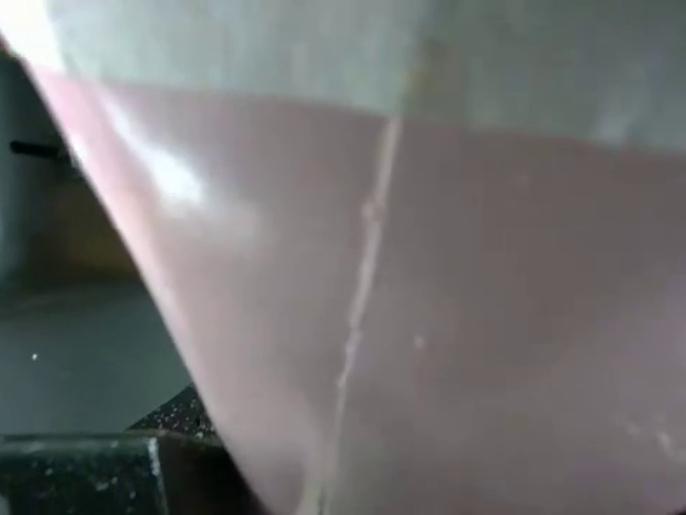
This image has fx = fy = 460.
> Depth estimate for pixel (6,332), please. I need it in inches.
15.5 in
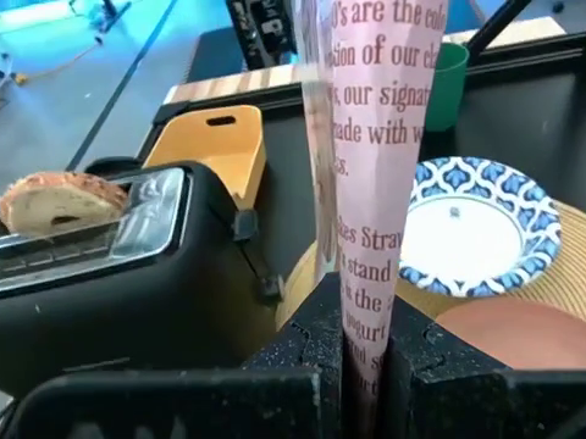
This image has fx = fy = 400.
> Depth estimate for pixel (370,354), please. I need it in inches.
2.9 in
